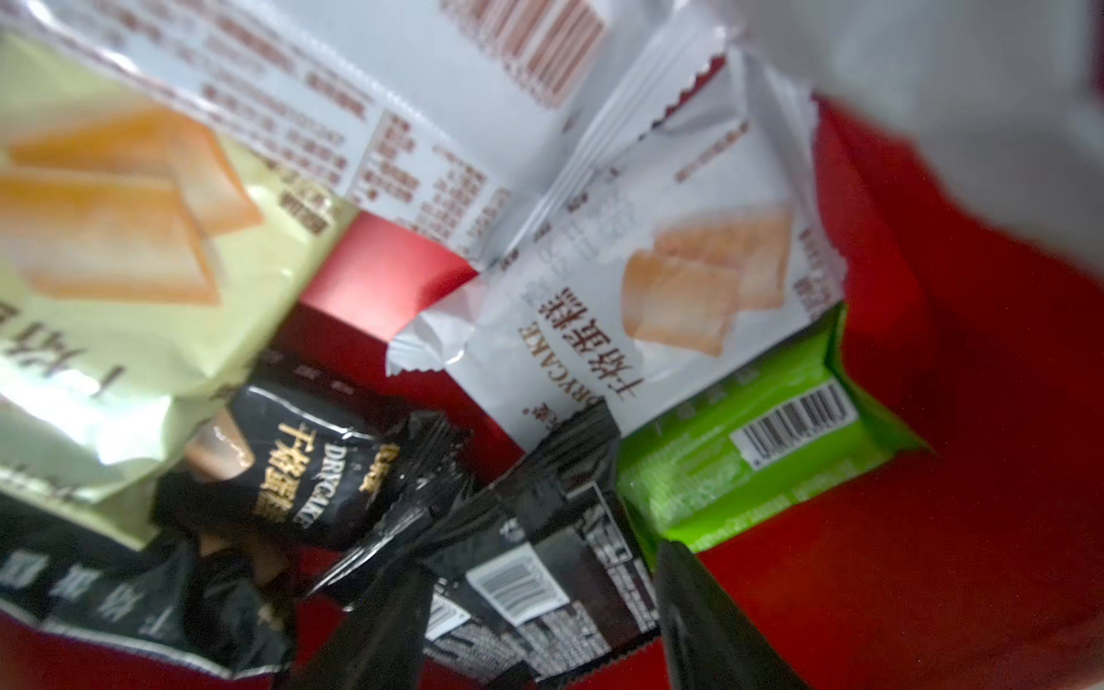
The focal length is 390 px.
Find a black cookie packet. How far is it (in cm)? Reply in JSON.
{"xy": [296, 461], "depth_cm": 8.6}
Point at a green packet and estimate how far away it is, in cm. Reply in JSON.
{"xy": [779, 432], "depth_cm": 9.2}
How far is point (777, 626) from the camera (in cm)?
10.0
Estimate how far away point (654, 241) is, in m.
0.07
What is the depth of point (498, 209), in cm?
6.4
